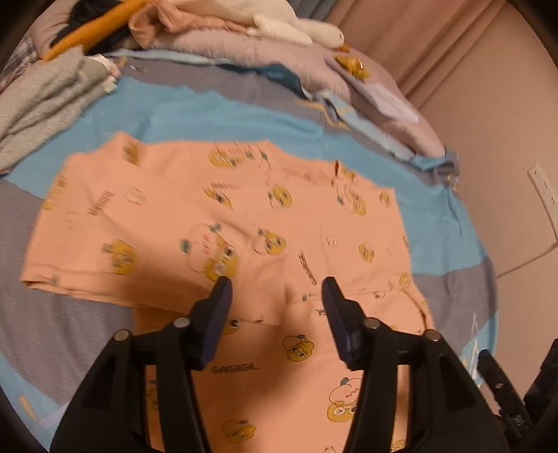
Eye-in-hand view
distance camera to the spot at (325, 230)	22.7 centimetres
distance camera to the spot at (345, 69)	54.4 centimetres
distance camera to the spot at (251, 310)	15.6 centimetres
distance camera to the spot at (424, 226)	34.0 centimetres
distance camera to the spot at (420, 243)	30.7 centimetres
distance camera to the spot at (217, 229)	17.5 centimetres
